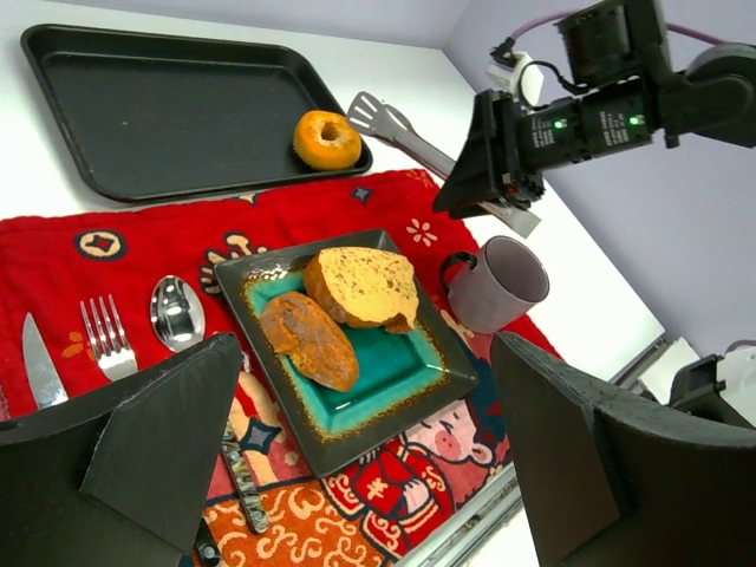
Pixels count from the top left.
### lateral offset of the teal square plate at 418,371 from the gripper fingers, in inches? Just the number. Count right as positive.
+1.7

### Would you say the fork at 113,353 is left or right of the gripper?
left

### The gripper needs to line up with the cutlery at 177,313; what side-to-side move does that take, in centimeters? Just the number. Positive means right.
-15.8

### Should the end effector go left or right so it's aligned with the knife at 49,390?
left

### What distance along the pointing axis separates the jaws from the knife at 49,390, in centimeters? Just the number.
6.3

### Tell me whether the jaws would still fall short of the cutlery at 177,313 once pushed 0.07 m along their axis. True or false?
True

